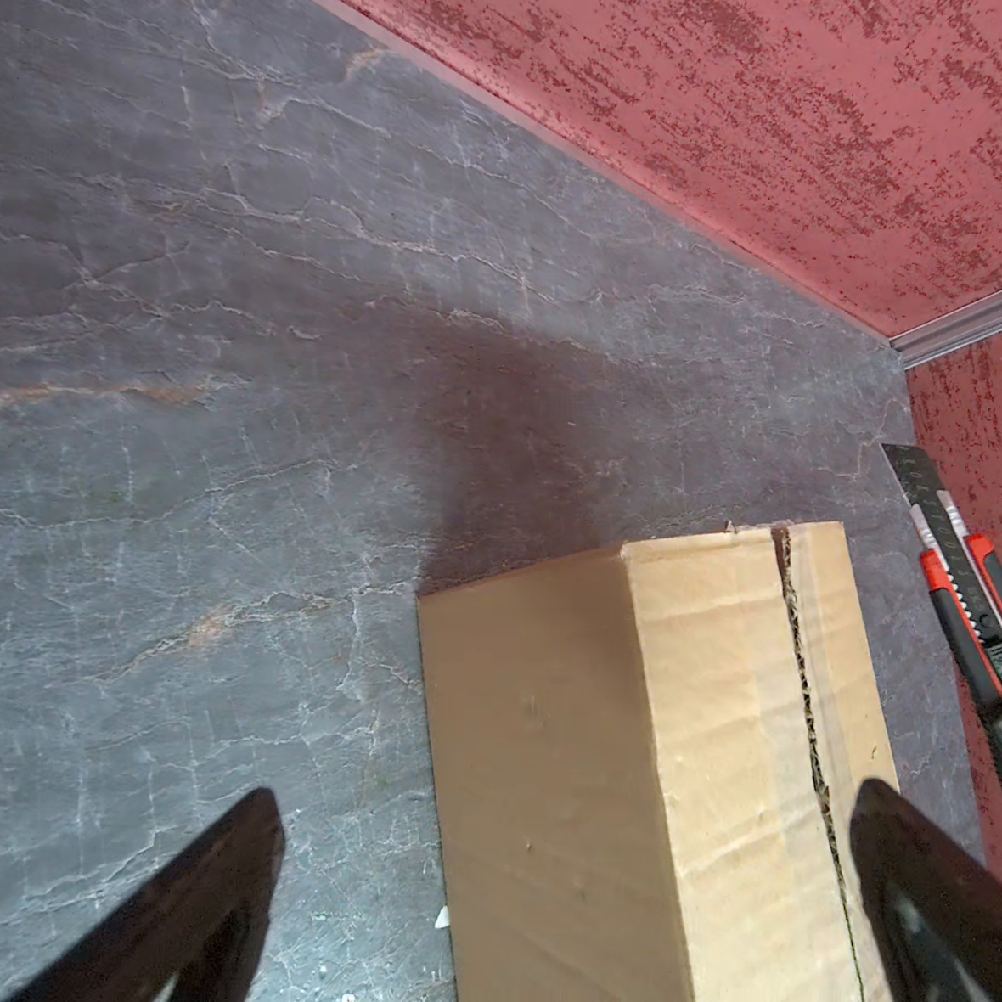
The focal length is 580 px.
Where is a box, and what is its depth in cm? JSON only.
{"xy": [661, 741], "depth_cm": 16.9}
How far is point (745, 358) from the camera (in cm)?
53.0
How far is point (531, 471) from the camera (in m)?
0.363
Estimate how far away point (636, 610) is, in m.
0.175
